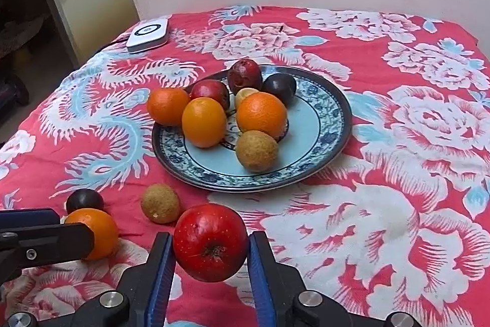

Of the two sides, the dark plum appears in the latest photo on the left.
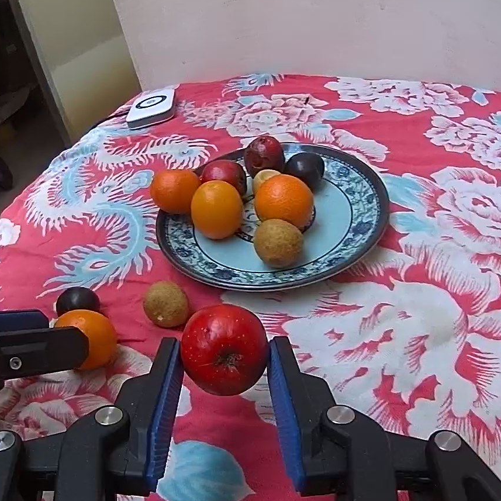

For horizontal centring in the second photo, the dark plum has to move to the right.
